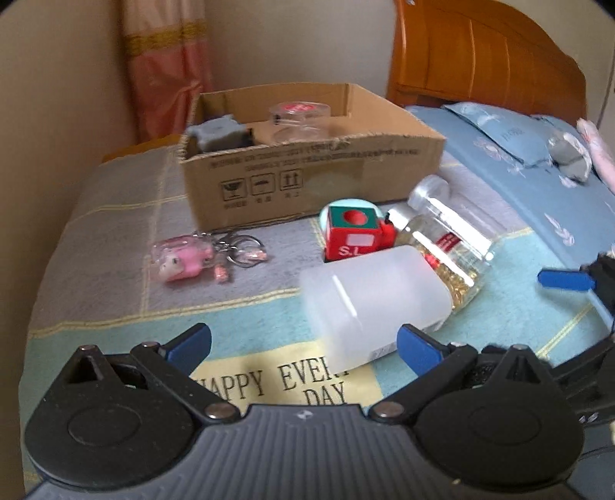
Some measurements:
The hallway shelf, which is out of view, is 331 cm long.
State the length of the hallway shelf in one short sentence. The hallway shelf is 331 cm long.
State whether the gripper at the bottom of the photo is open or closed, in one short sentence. The gripper is open.
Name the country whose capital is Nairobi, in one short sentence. Nairobi is the capital of Kenya.
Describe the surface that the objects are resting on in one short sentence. They are resting on a table covered with a patterned cloth.
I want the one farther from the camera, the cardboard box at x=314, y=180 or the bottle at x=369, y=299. Seen from the camera, of the cardboard box at x=314, y=180 and the bottle at x=369, y=299 the further one is the cardboard box.
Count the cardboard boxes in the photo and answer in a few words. One cardboard box.
